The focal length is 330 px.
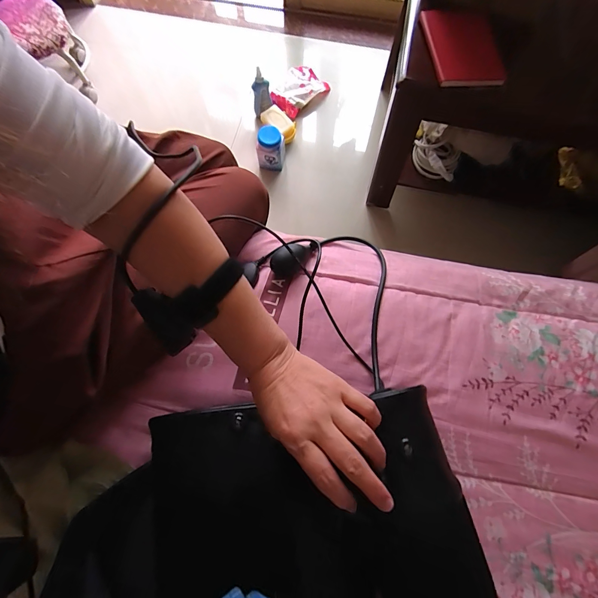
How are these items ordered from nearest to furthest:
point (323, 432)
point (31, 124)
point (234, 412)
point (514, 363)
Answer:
point (31, 124) → point (323, 432) → point (234, 412) → point (514, 363)

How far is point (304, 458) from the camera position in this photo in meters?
0.273

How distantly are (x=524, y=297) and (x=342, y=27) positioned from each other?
146.7cm

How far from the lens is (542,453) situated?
0.427 m

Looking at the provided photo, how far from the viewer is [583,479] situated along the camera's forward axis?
419 millimetres

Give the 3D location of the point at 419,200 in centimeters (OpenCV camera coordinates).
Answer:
(38.9, -31.7, 106.6)

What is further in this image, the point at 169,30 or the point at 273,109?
the point at 169,30

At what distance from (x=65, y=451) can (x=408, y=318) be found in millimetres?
475

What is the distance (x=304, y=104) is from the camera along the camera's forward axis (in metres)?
1.254

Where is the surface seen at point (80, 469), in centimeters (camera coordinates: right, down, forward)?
(-26.7, 20.9, 40.3)

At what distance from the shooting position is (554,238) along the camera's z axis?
106.1 cm

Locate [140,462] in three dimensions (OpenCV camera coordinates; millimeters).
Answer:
(-206, 211, 427)

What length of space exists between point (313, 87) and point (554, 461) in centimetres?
136.6

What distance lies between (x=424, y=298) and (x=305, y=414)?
0.993 feet

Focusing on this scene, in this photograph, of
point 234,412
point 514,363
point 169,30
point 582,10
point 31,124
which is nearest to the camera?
point 31,124

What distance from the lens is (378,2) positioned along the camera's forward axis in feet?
4.498

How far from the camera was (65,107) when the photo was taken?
216 millimetres

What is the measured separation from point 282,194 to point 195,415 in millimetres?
1013

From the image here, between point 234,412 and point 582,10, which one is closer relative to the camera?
point 234,412

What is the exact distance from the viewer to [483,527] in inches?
16.02

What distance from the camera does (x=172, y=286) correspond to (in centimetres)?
30.0

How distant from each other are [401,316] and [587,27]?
120.9cm
